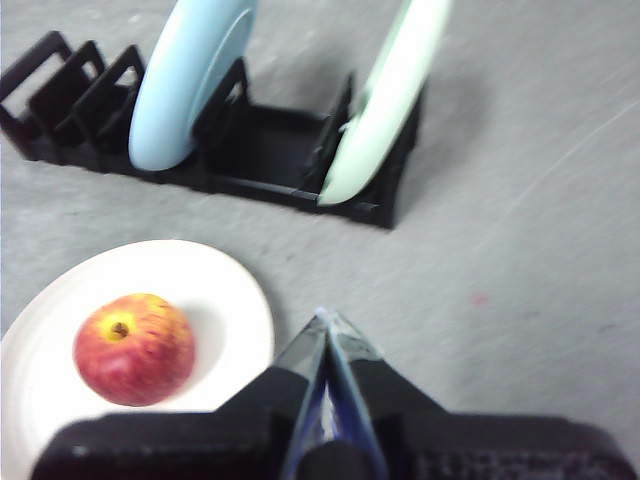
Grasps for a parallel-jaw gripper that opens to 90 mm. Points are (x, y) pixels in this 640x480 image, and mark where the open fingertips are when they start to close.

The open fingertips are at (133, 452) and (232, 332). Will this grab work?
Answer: No

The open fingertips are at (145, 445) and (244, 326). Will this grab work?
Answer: No

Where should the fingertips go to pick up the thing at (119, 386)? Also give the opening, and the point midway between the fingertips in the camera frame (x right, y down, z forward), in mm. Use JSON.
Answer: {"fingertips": [[85, 406], [191, 300]], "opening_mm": 90, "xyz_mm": [-124, 75, 302]}

